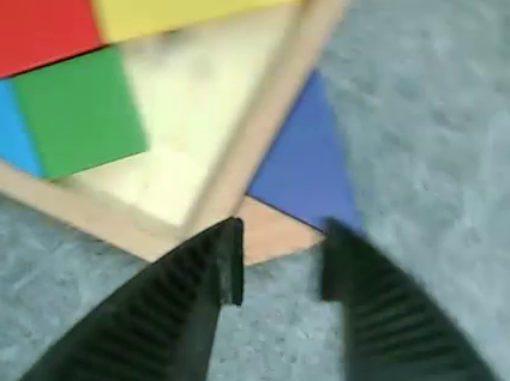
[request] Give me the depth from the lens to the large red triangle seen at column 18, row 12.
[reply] 16.9 cm
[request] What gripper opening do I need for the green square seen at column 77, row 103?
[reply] 3.4 cm
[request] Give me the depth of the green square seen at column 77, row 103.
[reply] 17.3 cm
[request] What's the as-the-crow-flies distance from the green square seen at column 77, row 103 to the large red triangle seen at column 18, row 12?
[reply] 3.3 cm
